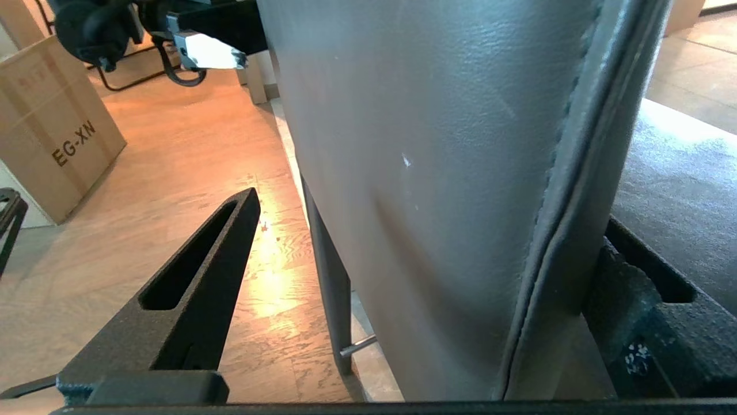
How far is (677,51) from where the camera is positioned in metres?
2.09

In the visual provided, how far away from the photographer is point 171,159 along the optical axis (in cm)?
146.4

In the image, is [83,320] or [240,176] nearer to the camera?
[83,320]

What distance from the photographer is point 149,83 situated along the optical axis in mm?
2109

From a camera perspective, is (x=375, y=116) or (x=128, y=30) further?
(x=128, y=30)

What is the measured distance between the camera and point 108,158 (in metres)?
1.45

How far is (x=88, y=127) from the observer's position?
4.467ft

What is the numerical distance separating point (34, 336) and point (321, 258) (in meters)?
0.84

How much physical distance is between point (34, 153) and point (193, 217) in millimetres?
508

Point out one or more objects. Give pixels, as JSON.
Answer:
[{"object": "backrest", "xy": [437, 172]}]

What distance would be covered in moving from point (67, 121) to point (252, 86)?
0.74m

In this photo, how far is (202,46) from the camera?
32.5cm

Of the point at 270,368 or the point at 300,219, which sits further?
the point at 300,219

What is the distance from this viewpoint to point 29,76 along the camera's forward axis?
1139 millimetres

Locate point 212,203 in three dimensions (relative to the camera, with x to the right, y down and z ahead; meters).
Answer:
(-0.532, -0.024, 1.239)

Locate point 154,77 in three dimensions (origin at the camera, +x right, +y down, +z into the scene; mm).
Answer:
(-1289, -784, 2188)

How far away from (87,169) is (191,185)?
15.43 inches

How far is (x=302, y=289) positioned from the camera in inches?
37.40
